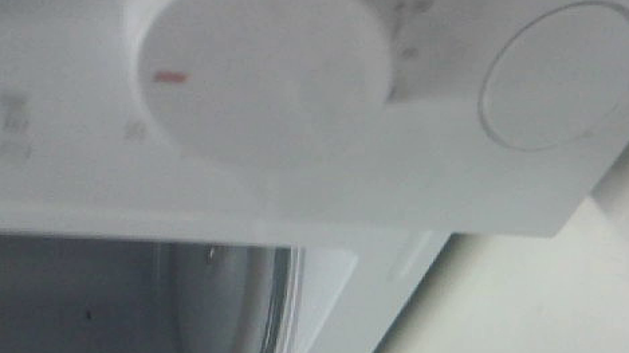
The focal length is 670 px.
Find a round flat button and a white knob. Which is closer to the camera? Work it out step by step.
Round flat button: at (561, 74), depth ~ 13.1 cm
White knob: at (259, 51), depth ~ 9.1 cm
Comparison: 9.1 < 13.1
Answer: white knob
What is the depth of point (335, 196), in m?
0.14
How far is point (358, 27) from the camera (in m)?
0.09
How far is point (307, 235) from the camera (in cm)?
14.6
